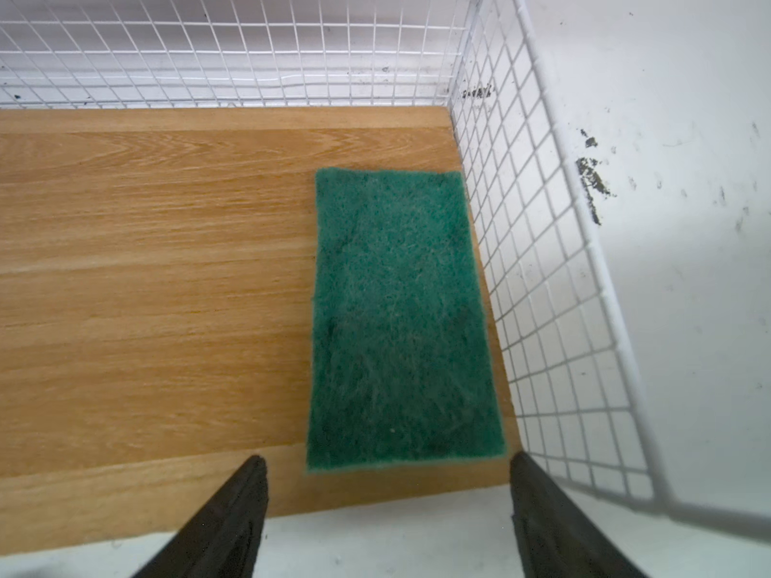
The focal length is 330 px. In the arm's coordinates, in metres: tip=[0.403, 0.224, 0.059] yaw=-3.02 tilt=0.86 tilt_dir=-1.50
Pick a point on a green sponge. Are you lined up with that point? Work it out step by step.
Green sponge: pixel (402, 396)
Going straight down, the gripper lands at: (383, 463)
Error right in the image ≈ 0.007 m
Error up in the image ≈ 0.020 m
Image right, in the arm's axes = (cos(yaw), sin(yaw)) = (cos(-3.02), sin(-3.02)) = (-0.993, -0.121)
Image up, in the arm's axes = (-sin(yaw), cos(yaw)) = (0.121, -0.993)
Move = error right × image right + error up × image up = 0.007 × (-0.993, -0.121) + 0.020 × (0.121, -0.993) = (-0.005, -0.021) m
Target = tip + move = (0.403, 0.224) + (-0.005, -0.021) = (0.398, 0.203) m
Length of the move = √((-0.005)² + (-0.021)²) = 0.022 m
Lined up (within 0.02 m)? 0.022 ≥ 0.02, so no
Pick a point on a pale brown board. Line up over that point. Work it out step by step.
Pale brown board: pixel (123, 231)
Going straight down, the gripper lands at: (383, 463)
Error right in the image ≈ -0.121 m
Error up in the image ≈ 0.090 m
Image right, in the arm's axes = (cos(yaw), sin(yaw)) = (cos(-3.02), sin(-3.02)) = (-0.993, -0.121)
Image up, in the arm's axes = (-sin(yaw), cos(yaw)) = (0.121, -0.993)
Move = error right × image right + error up × image up = -0.121 × (-0.993, -0.121) + 0.090 × (0.121, -0.993) = (0.131, -0.075) m
Target = tip + move = (0.403, 0.224) + (0.131, -0.075) = (0.534, 0.149) m
Length of the move = √(0.131² + (-0.075)²) = 0.151 m
Lined up before moving (within 0.02 m)? 0.151 ≥ 0.02, so no
